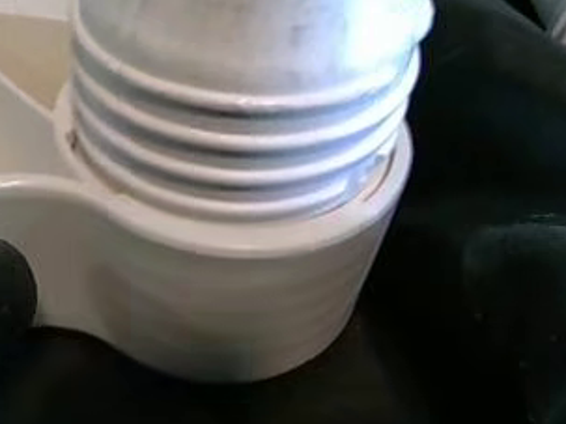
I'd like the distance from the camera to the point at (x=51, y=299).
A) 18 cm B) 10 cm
B)
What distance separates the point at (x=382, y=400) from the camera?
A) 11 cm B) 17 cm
A)
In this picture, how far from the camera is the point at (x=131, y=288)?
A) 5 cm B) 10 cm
B)
